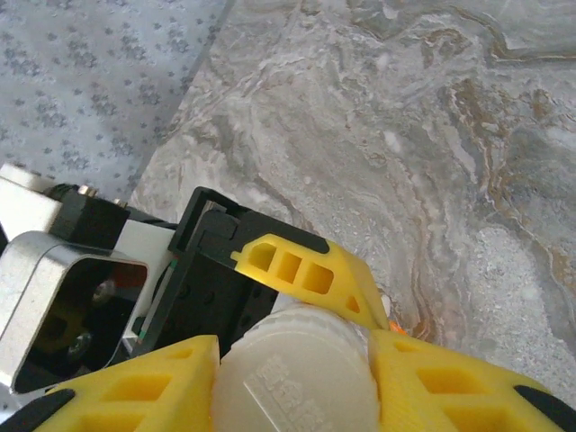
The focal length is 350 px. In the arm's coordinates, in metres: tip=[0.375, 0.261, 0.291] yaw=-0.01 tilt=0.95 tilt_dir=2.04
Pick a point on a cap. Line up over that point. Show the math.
Cap: pixel (297, 378)
Going straight down, the gripper lands at: (293, 349)
Error right in the image: about 0.007 m
Error up in the image: about -0.006 m
Image right, in the arm's axes = (cos(yaw), sin(yaw)) = (cos(-0.01), sin(-0.01)) = (1.000, -0.010)
Image up, in the arm's axes = (-sin(yaw), cos(yaw)) = (0.010, 1.000)
Move = error right * image right + error up * image up = 0.007 * (1.000, -0.010) + (-0.006) * (0.010, 1.000) = (0.007, -0.006) m
Goal = tip + move = (0.375, 0.261) + (0.007, -0.006) = (0.382, 0.255) m
Distance to move = sqrt(0.007^2 + (-0.006)^2) = 0.009 m
Already lined up (within 0.02 m)? 0.009 < 0.02, so yes
